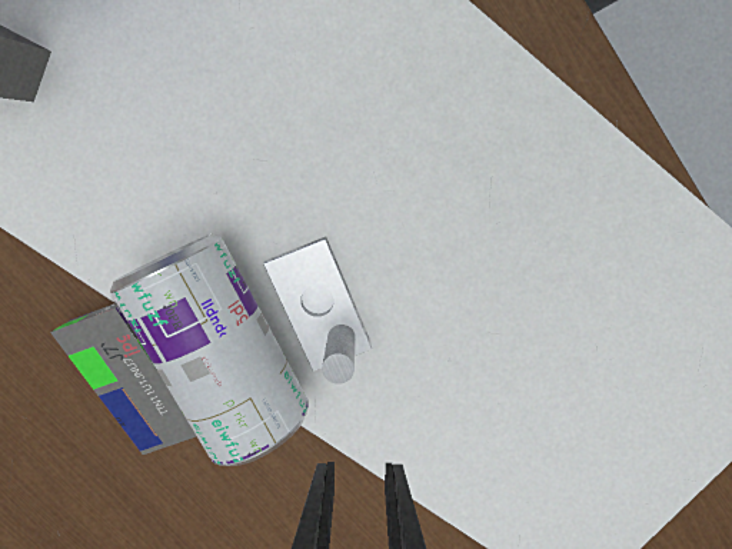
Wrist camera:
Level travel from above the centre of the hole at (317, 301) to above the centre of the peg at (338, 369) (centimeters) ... 2.9 cm
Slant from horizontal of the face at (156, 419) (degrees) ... 12°
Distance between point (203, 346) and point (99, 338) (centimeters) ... 9.2 cm
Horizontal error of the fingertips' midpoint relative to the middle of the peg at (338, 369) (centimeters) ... 3.9 cm
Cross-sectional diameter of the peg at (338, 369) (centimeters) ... 1.8 cm
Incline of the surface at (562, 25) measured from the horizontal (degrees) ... 0°
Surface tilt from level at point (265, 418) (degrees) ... 32°
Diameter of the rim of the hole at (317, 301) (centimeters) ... 2.1 cm
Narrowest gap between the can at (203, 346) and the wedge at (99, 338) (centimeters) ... 1.5 cm
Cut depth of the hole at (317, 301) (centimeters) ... 0.7 cm
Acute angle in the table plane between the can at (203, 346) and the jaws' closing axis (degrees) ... 65°
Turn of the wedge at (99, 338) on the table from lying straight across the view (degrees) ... 70°
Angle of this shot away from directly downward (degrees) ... 14°
